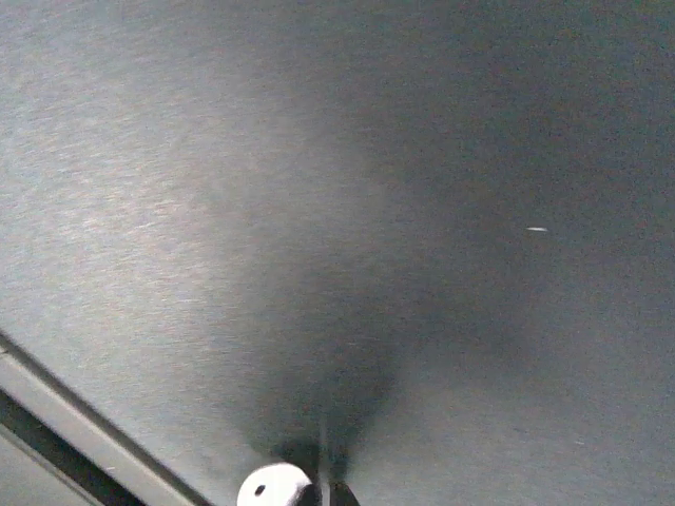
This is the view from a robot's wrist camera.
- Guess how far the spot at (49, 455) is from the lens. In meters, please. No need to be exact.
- 0.11 m
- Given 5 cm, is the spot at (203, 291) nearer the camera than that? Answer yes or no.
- No
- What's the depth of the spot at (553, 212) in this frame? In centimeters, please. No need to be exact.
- 10 cm
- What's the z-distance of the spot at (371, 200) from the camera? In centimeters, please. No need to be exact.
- 10 cm
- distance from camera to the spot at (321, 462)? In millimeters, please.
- 113 mm
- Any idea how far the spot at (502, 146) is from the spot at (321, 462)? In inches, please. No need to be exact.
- 3 in
